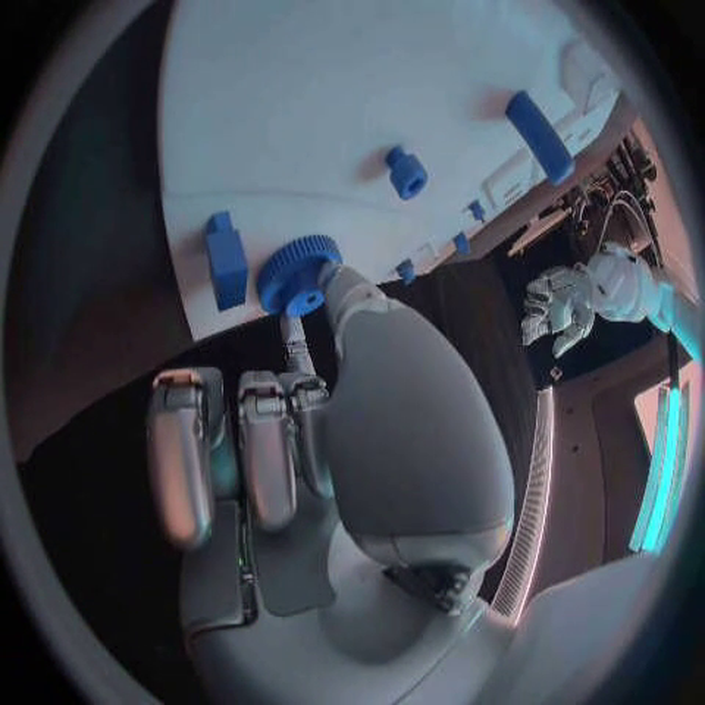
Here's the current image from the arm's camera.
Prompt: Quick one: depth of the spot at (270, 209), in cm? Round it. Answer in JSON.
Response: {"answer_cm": 8}

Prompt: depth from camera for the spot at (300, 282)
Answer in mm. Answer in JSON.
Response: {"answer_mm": 120}

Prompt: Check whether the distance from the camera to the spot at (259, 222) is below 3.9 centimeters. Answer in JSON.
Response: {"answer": false}

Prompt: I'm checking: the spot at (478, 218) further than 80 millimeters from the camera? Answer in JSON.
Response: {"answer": true}

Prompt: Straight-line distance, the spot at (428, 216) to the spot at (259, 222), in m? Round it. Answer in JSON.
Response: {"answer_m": 0.15}

